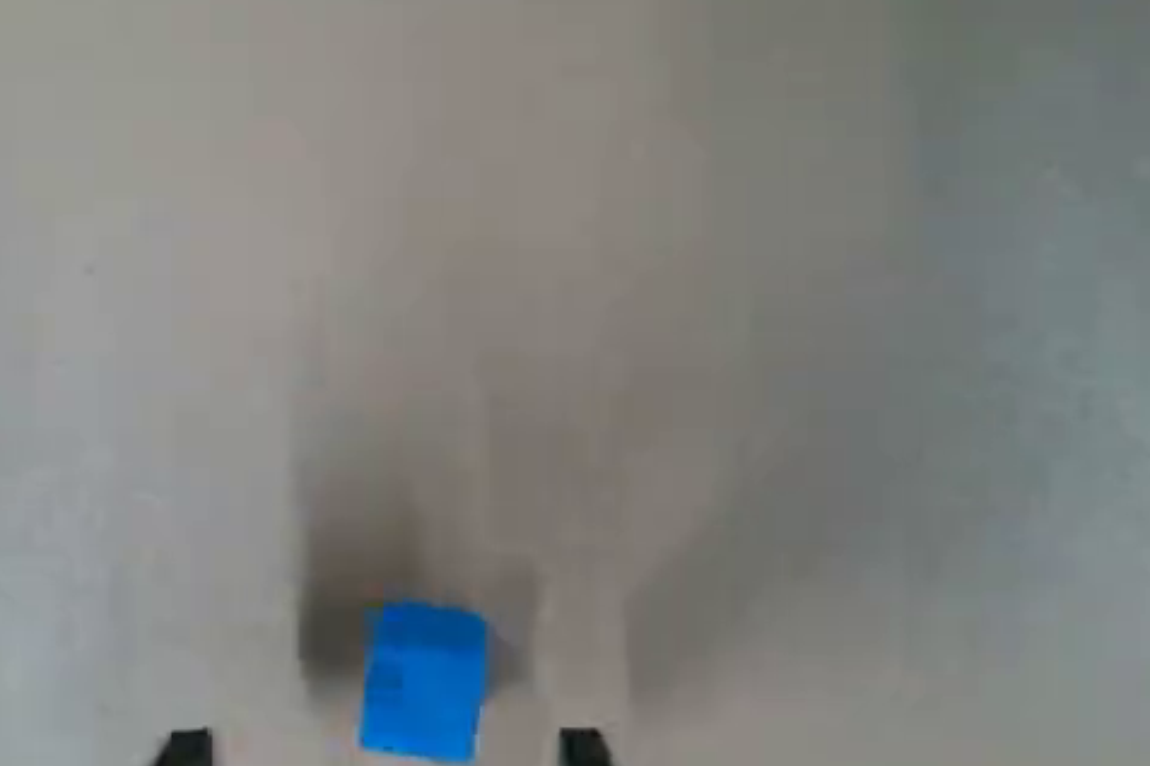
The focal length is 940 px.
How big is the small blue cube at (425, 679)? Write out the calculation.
True size: about 2.7 cm
Opposite edges: (418, 754), (433, 606)
Size in pixels = sqrt((433 - 418)^2 + (754 - 606)^2) = 149 px
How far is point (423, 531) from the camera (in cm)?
17.2
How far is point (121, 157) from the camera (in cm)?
16.0
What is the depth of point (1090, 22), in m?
0.15
